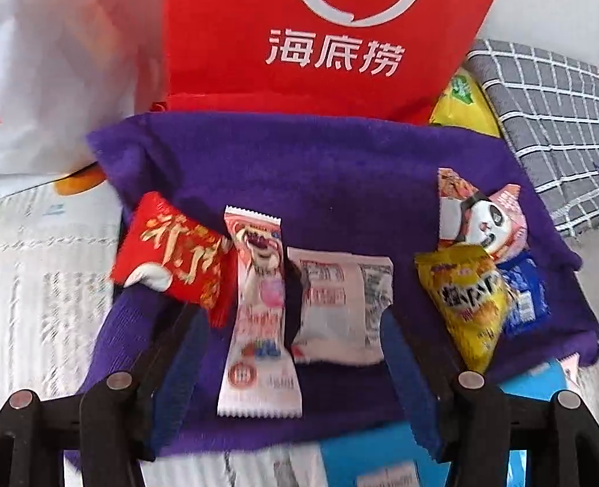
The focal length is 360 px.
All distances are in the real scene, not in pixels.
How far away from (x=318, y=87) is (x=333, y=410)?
20.8 centimetres

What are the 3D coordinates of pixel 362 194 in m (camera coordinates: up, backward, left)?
(0.037, -0.265, -0.048)

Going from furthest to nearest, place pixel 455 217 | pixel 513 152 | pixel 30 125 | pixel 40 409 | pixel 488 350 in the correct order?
1. pixel 513 152
2. pixel 455 217
3. pixel 488 350
4. pixel 30 125
5. pixel 40 409

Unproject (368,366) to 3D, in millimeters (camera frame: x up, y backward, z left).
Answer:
(-69, -188, -38)

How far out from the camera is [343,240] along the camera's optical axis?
0.791ft

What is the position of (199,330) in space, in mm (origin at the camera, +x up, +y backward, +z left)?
(-27, -105, 31)

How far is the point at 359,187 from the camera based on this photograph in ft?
0.875

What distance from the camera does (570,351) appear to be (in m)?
0.198

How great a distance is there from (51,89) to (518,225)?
31.5 cm

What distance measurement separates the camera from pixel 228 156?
246mm

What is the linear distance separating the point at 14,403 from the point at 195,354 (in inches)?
2.20

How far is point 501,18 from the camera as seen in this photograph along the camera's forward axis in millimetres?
312

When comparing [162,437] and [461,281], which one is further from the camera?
[461,281]

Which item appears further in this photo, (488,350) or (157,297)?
(488,350)

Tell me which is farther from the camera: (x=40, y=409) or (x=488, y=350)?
(x=488, y=350)

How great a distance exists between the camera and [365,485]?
0.115m

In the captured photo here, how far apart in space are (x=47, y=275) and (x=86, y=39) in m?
0.146

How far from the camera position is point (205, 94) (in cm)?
22.4

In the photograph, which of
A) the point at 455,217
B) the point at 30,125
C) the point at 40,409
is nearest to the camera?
the point at 40,409

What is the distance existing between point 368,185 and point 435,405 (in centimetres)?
21.7

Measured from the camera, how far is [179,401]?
3.24 inches

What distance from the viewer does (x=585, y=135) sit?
363 millimetres

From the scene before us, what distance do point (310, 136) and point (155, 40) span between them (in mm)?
167
